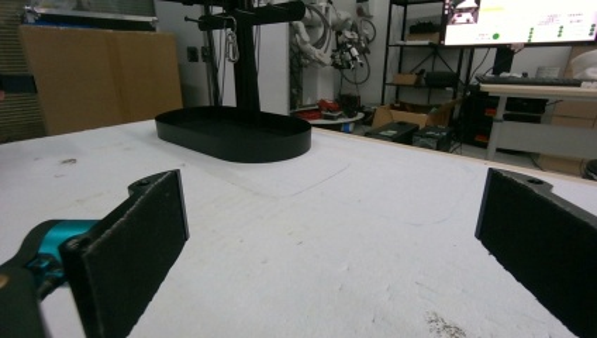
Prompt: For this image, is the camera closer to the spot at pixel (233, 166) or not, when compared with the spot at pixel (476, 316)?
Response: no

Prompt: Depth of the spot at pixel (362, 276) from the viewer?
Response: 19.2 centimetres

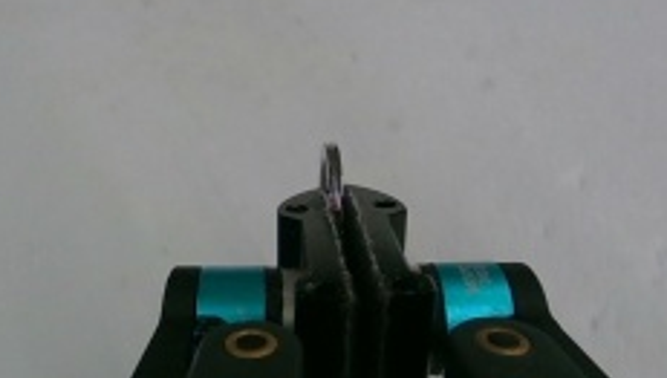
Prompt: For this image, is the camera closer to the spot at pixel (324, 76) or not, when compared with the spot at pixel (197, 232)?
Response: no

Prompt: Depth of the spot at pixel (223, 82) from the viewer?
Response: 21.1 centimetres

